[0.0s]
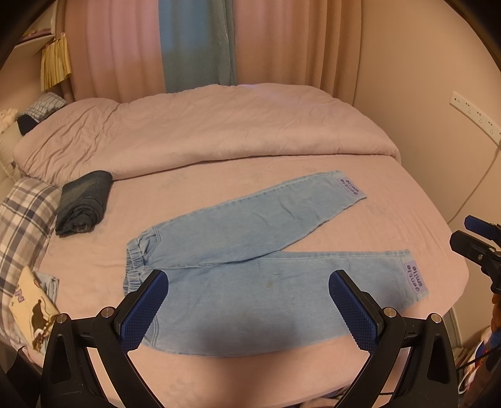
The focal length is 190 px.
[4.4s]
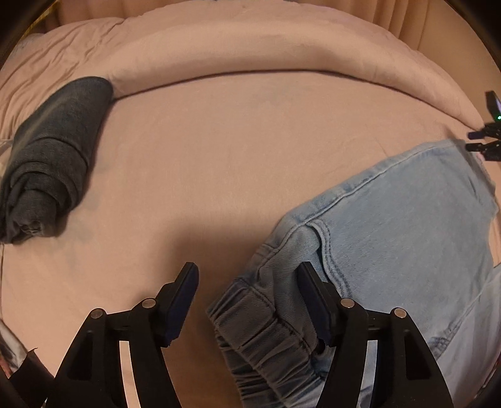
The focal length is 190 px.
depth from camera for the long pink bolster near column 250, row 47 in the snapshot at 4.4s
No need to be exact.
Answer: 19 centimeters
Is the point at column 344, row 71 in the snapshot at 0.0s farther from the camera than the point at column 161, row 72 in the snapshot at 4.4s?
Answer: Yes
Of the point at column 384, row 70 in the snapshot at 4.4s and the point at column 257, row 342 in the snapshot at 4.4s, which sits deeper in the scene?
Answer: The point at column 384, row 70 in the snapshot at 4.4s
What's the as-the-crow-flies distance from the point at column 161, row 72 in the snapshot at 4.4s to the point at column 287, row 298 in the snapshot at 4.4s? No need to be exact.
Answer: 29 centimeters
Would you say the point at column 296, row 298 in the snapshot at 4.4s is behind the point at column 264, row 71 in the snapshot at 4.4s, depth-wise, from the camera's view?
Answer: No
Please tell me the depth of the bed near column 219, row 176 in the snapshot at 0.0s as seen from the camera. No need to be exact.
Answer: 56 centimeters
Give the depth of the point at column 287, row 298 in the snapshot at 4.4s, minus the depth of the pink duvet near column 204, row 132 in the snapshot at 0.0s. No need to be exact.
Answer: -49 centimeters
